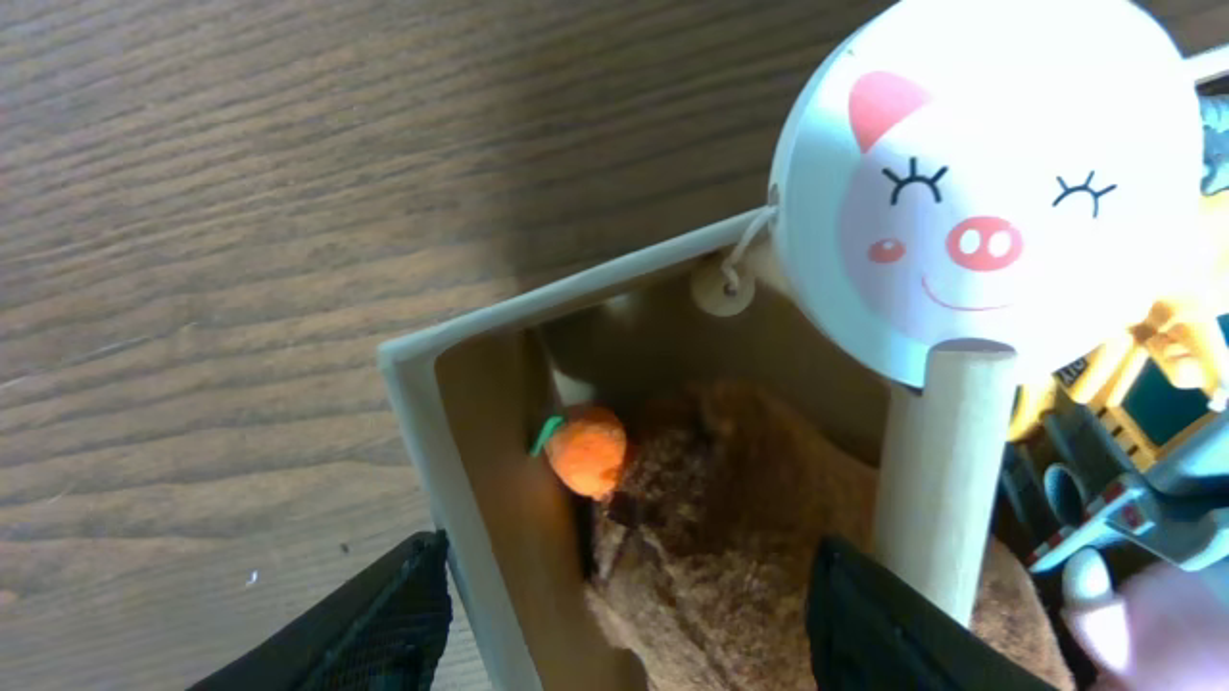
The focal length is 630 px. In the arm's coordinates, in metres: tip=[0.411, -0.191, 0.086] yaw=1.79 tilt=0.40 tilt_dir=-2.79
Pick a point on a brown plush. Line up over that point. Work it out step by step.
Brown plush: at (732, 536)
Going straight down, the gripper lands at: (626, 484)
Offset right in the image ≈ 0.021 m
Offset up in the image ≈ -0.005 m
Image right, in the arm's axes = (cos(yaw), sin(yaw)) = (cos(1.79), sin(1.79)) = (-0.217, 0.976)
Image up, in the arm's axes = (-sin(yaw), cos(yaw)) = (-0.976, -0.217)
Move = offset right × image right + offset up × image up = 0.021 × (-0.217, 0.976) + (-0.005) × (-0.976, -0.217) = (0.000, 0.022) m
Goal = tip + move = (0.411, -0.191) + (0.000, 0.022) = (0.411, -0.169) m
Length of the move = √(0.000² + 0.022²) = 0.022 m
Lined up before the move (within 0.02 m)? 0.022 ≥ 0.02, so no
